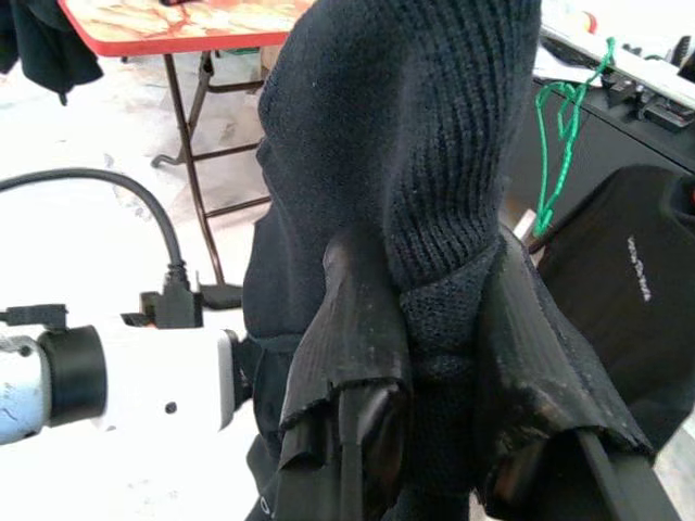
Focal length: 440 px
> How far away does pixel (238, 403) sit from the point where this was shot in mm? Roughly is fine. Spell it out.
Two hundred thirteen millimetres
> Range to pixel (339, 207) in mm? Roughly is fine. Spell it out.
One hundred six millimetres
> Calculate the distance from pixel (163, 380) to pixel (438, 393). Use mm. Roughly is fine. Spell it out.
One hundred seventy-three millimetres
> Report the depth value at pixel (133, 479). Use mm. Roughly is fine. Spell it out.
Eight hundred six millimetres
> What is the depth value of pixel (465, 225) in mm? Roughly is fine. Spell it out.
Sixty-four millimetres
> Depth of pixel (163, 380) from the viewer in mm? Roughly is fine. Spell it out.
Two hundred two millimetres
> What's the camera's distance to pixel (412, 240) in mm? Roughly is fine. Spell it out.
Sixty-five millimetres
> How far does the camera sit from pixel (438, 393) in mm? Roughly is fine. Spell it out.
Sixty-five millimetres
